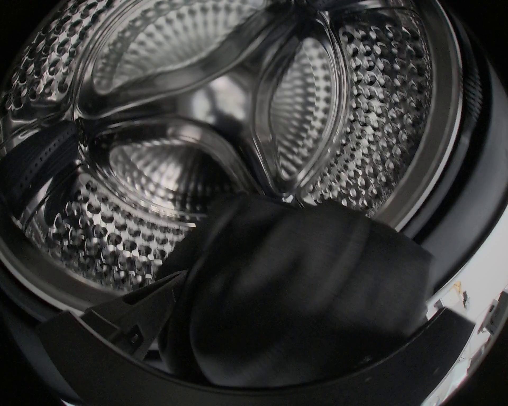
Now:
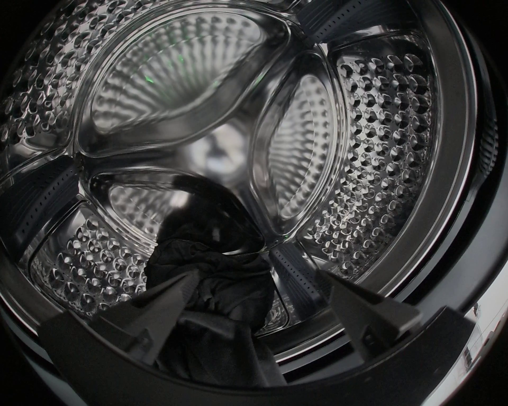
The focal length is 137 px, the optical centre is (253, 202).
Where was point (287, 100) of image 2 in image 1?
[287, 62]
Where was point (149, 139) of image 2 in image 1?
[148, 92]
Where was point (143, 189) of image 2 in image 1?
[143, 146]
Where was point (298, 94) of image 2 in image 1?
[299, 58]
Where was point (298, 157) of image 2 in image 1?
[299, 118]
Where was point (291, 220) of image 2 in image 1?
[291, 181]
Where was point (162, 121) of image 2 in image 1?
[164, 75]
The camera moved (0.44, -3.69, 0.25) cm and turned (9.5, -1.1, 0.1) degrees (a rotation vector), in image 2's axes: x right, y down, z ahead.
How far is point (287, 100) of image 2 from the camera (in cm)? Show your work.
In image 1: (287, 62)
Lens distortion: too large to triangulate
Depth ~ 16.9 cm
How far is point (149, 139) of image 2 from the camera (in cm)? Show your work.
In image 1: (148, 92)
Lens distortion: too large to triangulate
Depth ~ 14.2 cm
